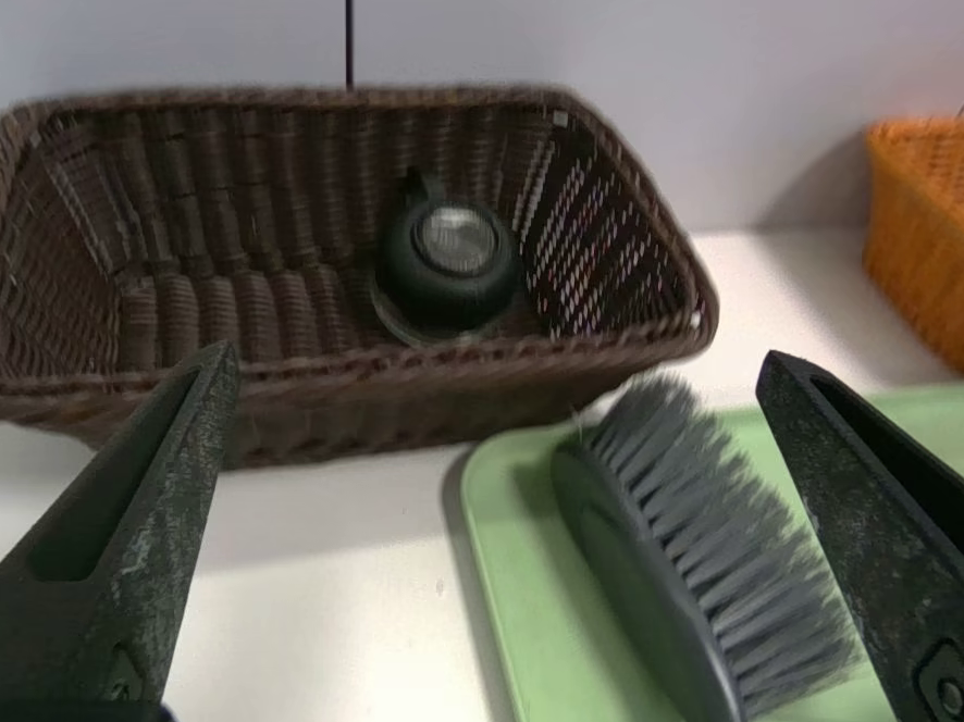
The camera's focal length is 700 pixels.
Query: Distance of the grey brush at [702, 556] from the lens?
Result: About 27.1 cm.
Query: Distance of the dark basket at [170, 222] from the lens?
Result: About 38.0 cm.
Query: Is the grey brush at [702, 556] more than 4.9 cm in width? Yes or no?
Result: Yes.
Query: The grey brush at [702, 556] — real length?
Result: About 13.6 cm.
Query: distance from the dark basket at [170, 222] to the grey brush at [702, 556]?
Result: About 31.2 cm.
